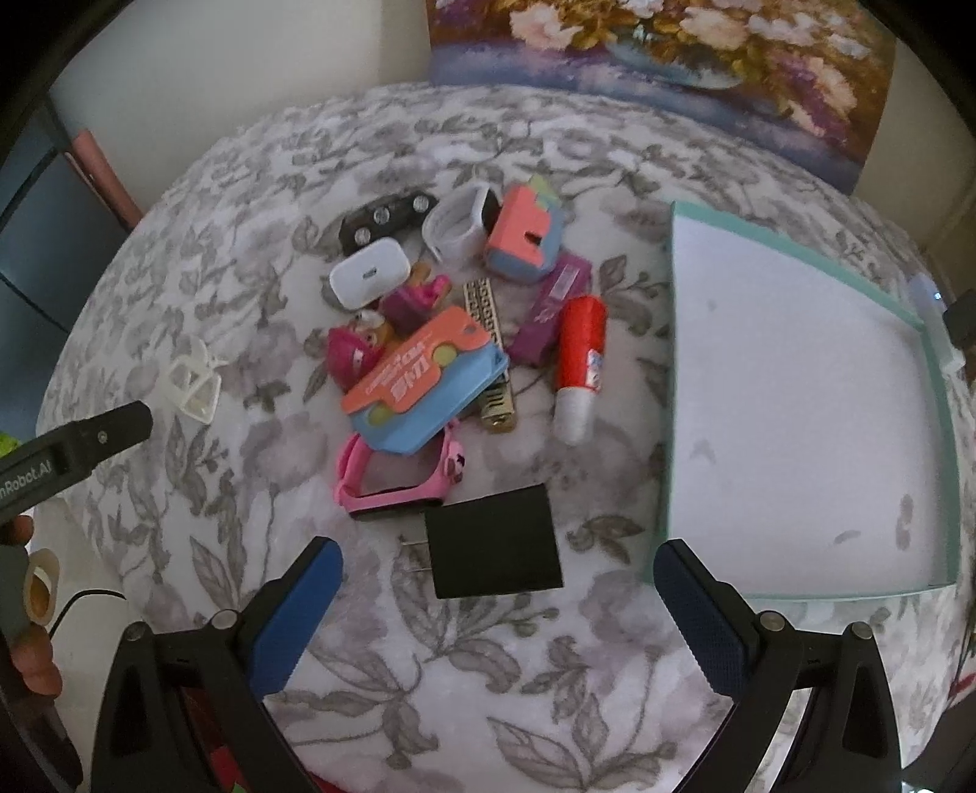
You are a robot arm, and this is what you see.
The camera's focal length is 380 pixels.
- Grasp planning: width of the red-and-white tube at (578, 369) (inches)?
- 0.8 in
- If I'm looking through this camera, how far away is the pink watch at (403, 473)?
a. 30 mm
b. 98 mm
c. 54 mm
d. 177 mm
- d
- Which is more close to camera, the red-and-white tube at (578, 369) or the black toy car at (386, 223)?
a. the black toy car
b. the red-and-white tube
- b
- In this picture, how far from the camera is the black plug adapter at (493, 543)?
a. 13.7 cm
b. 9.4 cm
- a
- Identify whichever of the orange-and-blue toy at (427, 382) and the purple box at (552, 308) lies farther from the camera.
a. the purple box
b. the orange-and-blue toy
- a
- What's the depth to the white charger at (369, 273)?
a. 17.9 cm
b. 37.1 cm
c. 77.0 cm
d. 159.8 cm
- a
